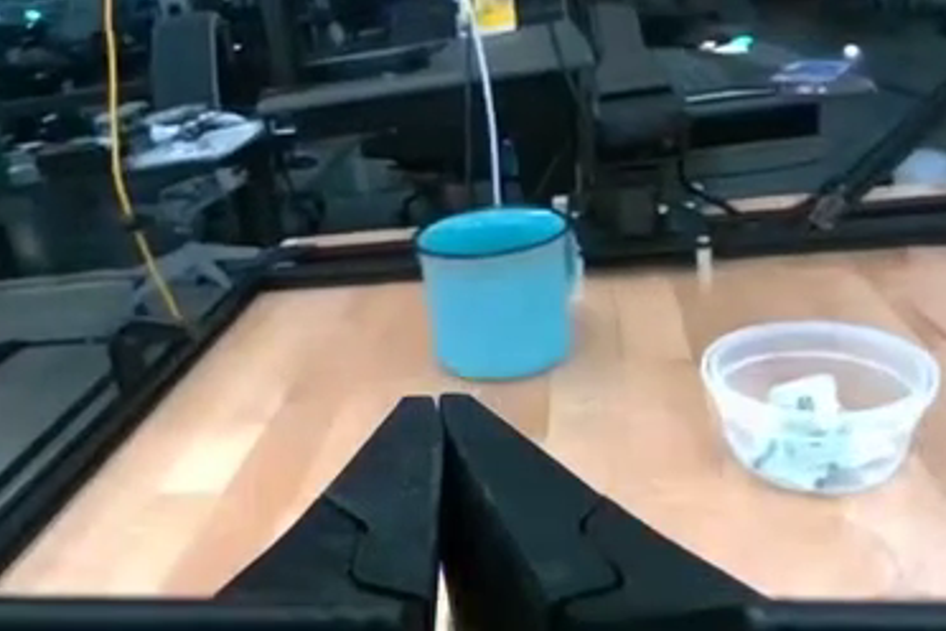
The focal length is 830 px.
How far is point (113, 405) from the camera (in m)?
0.594
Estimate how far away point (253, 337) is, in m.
0.719
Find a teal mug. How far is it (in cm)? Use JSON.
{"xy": [502, 291], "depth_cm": 53.7}
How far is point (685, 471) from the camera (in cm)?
44.1
